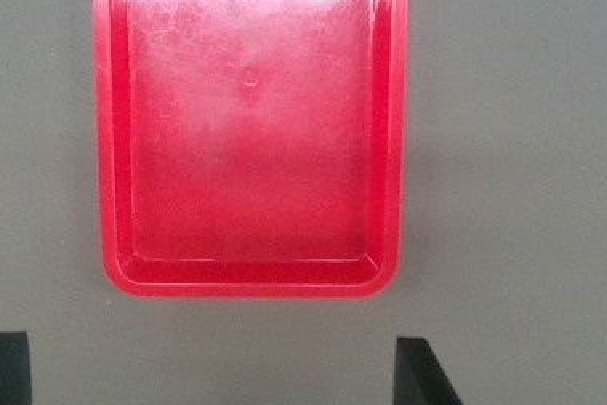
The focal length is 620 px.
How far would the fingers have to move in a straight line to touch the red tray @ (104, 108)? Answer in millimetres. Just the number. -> 395
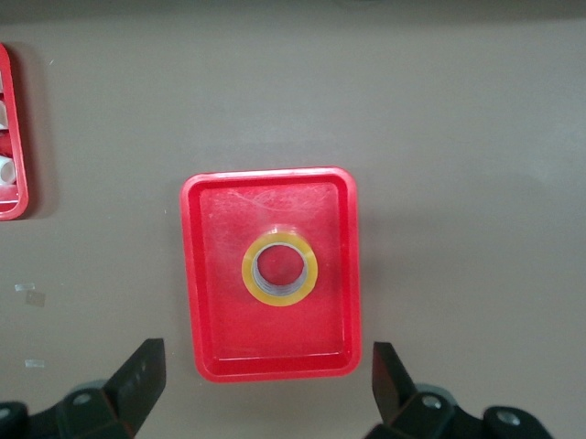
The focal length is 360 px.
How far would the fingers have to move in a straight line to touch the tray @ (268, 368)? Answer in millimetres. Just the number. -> 445
